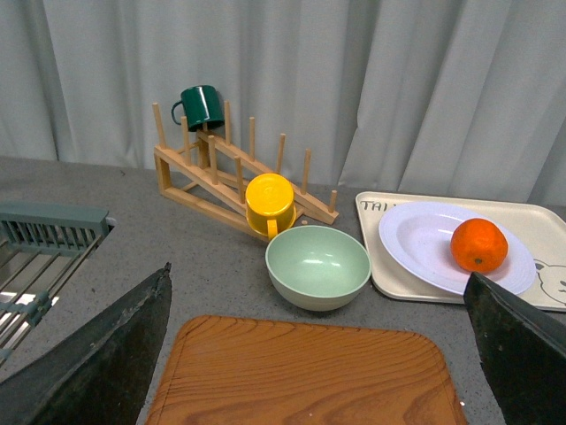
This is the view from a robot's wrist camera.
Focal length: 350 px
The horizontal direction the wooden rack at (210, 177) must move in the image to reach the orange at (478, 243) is right.
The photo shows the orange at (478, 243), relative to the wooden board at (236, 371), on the right.
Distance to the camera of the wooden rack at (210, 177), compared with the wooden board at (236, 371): farther.
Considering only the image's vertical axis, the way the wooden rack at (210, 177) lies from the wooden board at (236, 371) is up.
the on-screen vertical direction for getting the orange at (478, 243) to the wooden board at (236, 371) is down
